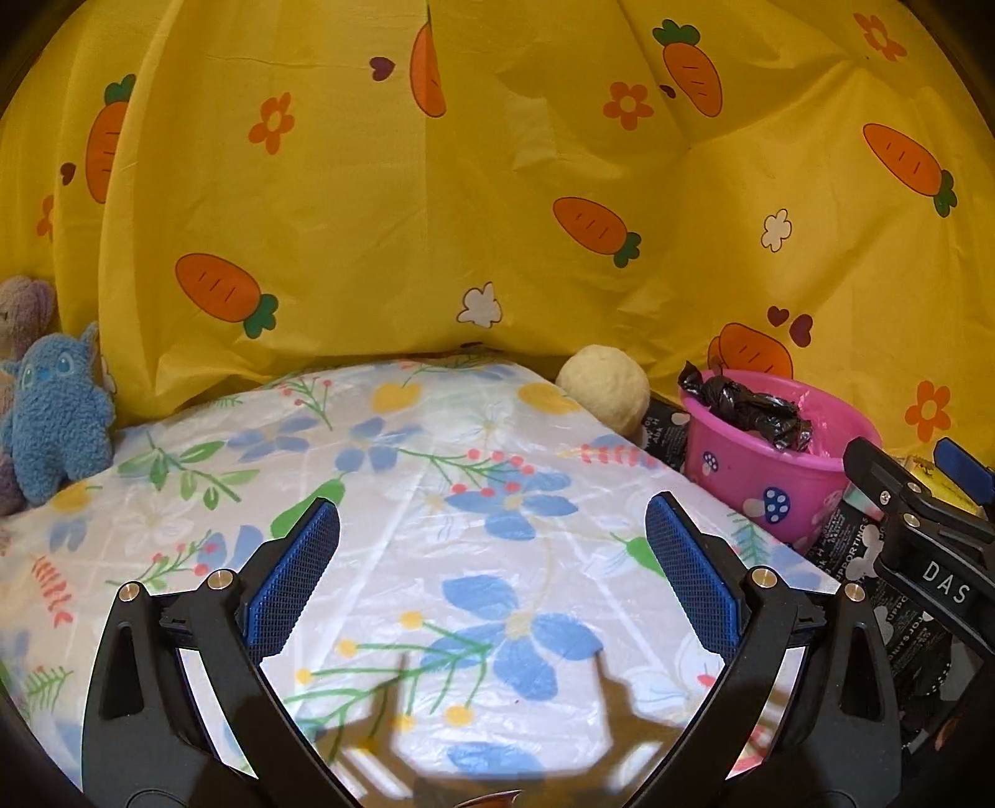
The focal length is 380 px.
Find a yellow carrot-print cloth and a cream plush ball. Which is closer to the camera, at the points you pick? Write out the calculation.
Yellow carrot-print cloth: at (264, 189), depth: about 35.8 cm
Cream plush ball: at (599, 377), depth: about 50.2 cm
Depths: 35.8 < 50.2
Answer: yellow carrot-print cloth
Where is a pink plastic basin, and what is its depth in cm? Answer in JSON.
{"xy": [789, 492], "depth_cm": 23.6}
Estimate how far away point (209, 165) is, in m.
0.315
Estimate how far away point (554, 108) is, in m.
0.445
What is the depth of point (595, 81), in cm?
40.1
